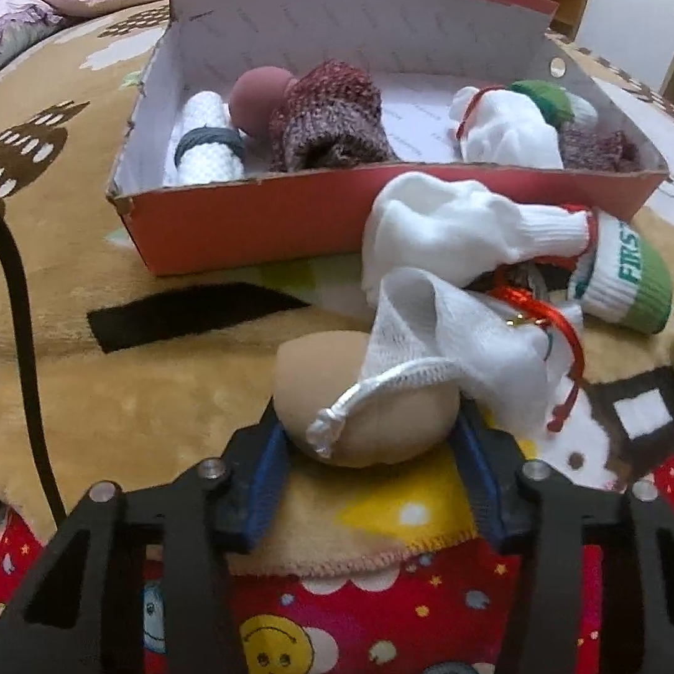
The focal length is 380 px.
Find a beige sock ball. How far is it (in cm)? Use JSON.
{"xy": [380, 427], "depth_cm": 9.4}
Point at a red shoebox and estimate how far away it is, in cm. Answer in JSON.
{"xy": [262, 228], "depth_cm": 13.1}
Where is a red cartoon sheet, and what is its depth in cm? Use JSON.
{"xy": [386, 620], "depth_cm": 9.0}
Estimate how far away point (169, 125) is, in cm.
17.8
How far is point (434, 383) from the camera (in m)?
0.10
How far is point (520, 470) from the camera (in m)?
0.07
